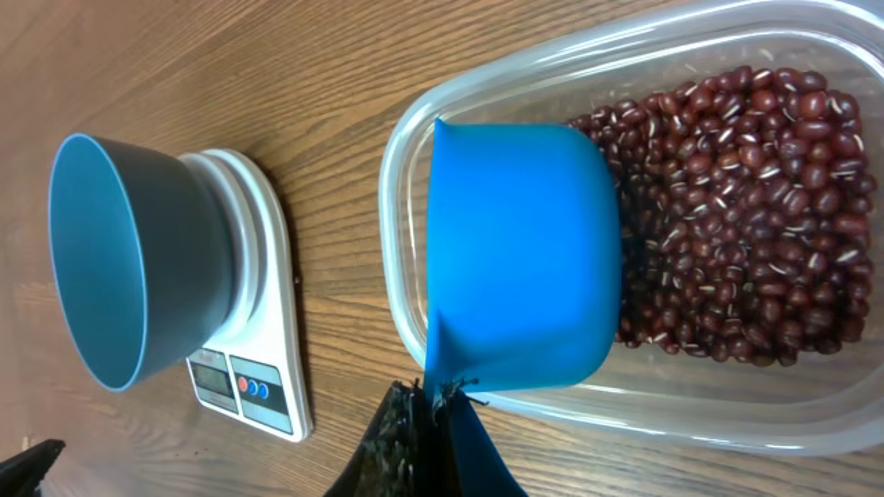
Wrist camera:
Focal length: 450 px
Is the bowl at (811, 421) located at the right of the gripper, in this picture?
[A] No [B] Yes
[B]
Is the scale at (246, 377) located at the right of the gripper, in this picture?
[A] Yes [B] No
[B]
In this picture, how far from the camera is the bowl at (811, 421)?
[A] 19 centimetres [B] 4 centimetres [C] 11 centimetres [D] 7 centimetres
[C]
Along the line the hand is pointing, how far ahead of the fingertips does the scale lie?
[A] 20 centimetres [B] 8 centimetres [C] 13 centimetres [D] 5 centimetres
[A]
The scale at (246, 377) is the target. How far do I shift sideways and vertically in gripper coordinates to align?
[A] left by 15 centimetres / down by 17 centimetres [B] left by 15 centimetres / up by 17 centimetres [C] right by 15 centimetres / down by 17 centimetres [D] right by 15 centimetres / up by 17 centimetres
[A]
